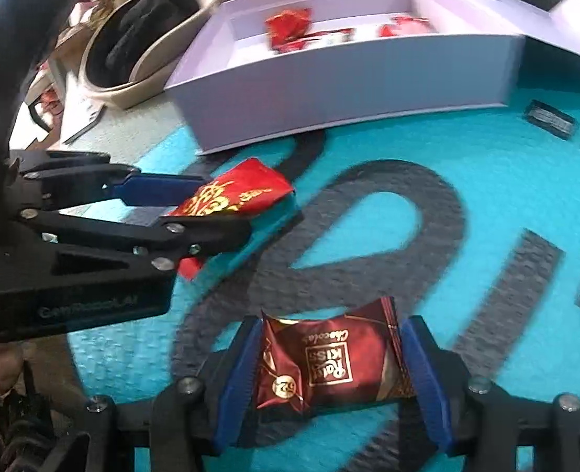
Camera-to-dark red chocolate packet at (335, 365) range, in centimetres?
11.0 cm
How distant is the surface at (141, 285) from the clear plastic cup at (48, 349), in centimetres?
not in the image
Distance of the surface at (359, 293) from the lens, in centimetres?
13.5 cm
